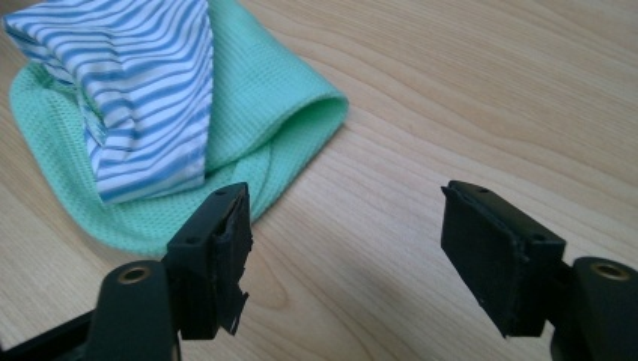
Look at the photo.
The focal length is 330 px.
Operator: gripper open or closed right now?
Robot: Open, jaws wide apart.
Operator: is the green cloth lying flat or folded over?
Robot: It's folded over, with a rounded loop at the fold.
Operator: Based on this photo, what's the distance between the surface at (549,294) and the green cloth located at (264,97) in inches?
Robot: Straight line: 5.1 inches.
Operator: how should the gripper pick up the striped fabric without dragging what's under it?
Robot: Pinch just a raised fold of the striped fabric and lift straight up slowly, so the green cloth below stays put.
